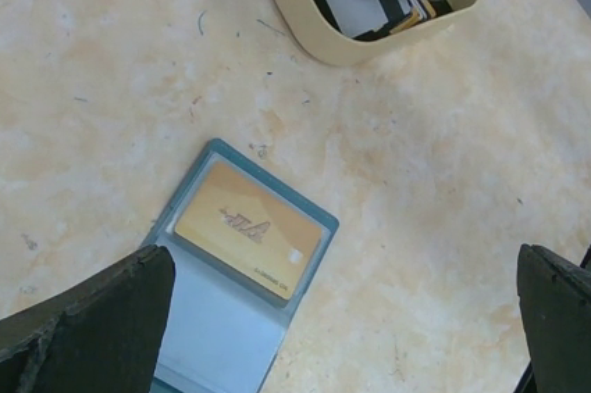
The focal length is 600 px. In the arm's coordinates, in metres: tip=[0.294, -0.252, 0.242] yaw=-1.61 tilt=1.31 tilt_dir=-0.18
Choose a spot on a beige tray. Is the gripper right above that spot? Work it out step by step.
Beige tray: pixel (334, 50)
Where the gripper would land: (155, 360)
Error right in the picture ≈ 0.099 m
Error up in the picture ≈ 0.227 m
Picture right, in the arm's axes = (cos(yaw), sin(yaw)) = (cos(-1.61), sin(-1.61)) = (-0.039, -0.999)
Picture up, in the arm's axes = (-sin(yaw), cos(yaw)) = (0.999, -0.039)
Move = error right × picture right + error up × picture up = 0.099 × (-0.039, -0.999) + 0.227 × (0.999, -0.039) = (0.223, -0.108) m
Target = tip + move = (0.294, -0.252) + (0.223, -0.108) = (0.517, -0.360) m
Length of the move = √(0.223² + (-0.108)²) = 0.248 m
Lined up (within 0.02 m)? 0.248 ≥ 0.02, so no
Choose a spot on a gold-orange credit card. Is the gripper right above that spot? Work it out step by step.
Gold-orange credit card: pixel (239, 224)
Where the gripper would land: (155, 360)
Error right in the picture ≈ 0.041 m
Error up in the picture ≈ 0.085 m
Picture right, in the arm's axes = (cos(yaw), sin(yaw)) = (cos(-1.61), sin(-1.61)) = (-0.039, -0.999)
Picture up, in the arm's axes = (-sin(yaw), cos(yaw)) = (0.999, -0.039)
Move = error right × picture right + error up × picture up = 0.041 × (-0.039, -0.999) + 0.085 × (0.999, -0.039) = (0.083, -0.044) m
Target = tip + move = (0.294, -0.252) + (0.083, -0.044) = (0.377, -0.296) m
Length of the move = √(0.083² + (-0.044)²) = 0.094 m
Lined up (within 0.02 m)? 0.094 ≥ 0.02, so no
